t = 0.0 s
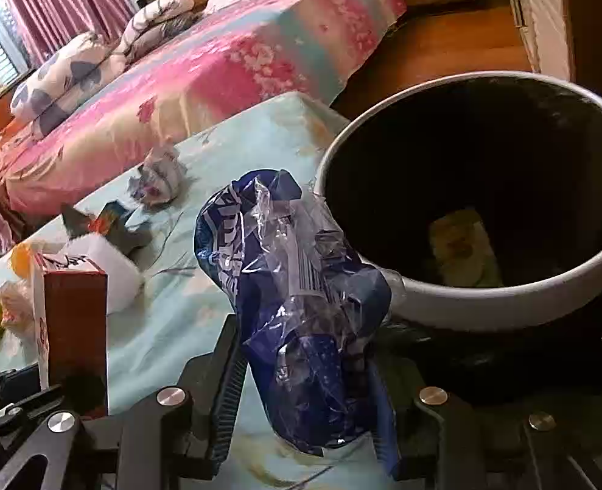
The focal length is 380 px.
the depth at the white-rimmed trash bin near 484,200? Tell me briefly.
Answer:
28.0 centimetres.
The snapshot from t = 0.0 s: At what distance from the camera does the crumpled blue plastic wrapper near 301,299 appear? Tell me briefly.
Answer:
10.1 centimetres.
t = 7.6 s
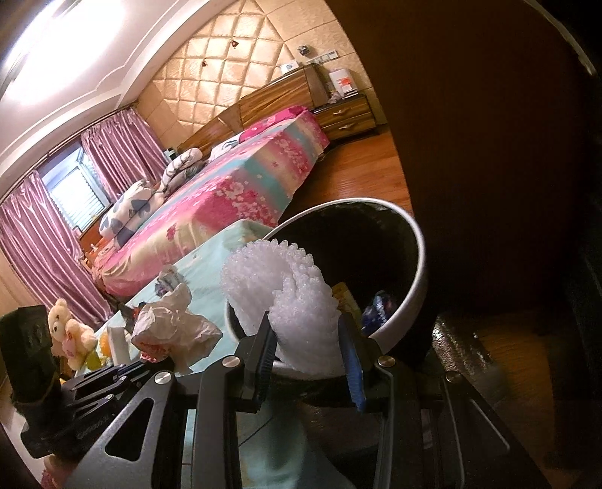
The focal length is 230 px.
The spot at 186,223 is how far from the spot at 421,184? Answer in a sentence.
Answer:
I'd say 74.4 centimetres.
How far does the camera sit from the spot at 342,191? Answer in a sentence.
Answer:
I'd estimate 140.2 centimetres.
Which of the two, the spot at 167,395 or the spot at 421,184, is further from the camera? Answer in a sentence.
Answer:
I think the spot at 421,184.
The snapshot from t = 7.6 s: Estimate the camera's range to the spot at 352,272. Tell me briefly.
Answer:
About 30.0 centimetres from the camera.
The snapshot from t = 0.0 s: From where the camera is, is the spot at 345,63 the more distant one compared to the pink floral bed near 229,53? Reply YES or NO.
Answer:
YES
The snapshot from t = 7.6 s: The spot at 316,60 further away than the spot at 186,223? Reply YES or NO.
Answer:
YES
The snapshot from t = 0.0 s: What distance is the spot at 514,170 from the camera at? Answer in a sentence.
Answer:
It's roughly 25.2 centimetres from the lens.
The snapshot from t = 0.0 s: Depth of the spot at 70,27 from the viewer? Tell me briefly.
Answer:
About 221.6 centimetres from the camera.
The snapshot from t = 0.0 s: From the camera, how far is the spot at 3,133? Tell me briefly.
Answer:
Maybe 196.2 centimetres.
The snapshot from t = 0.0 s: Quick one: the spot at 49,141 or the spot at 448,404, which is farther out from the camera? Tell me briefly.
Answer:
Probably the spot at 49,141.
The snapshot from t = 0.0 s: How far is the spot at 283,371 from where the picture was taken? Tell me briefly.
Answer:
Approximately 9.5 centimetres.
